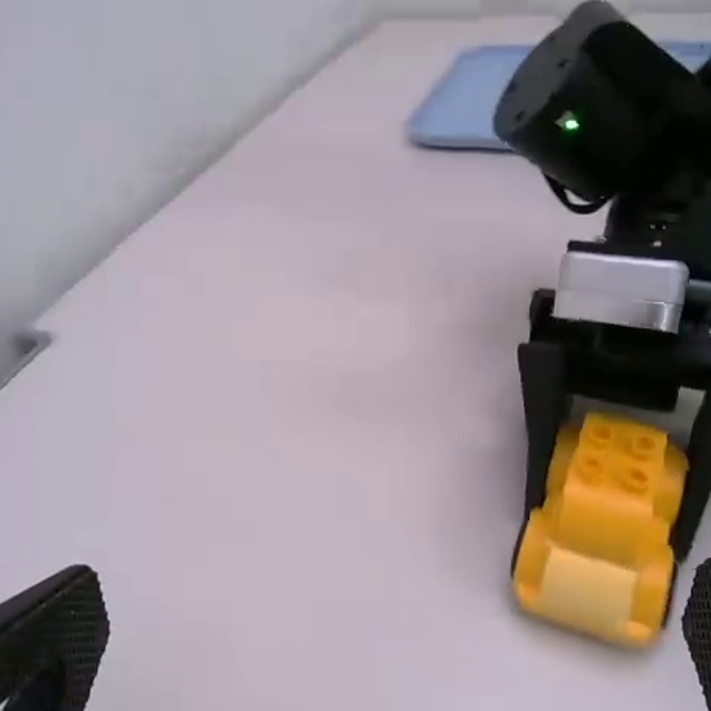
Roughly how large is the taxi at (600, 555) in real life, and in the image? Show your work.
Physical span ≈ 9.0 cm
Opposite edges: (575, 631), (644, 424)
Apparent span = √((644 − 575)² + (631 − 424)²) = 218 px
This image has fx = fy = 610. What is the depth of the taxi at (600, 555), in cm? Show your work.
Distance from the camera = focal length × physical span / apparent span = 610 × 9.0 / 218 = 25.2 cm
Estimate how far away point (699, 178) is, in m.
0.263
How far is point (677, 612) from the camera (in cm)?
24.7
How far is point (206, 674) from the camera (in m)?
0.247
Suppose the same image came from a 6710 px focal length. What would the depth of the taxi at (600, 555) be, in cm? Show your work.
Distance from the camera = focal length × physical span / apparent span = 6710 × 9.0 / 218 = 277.0 cm
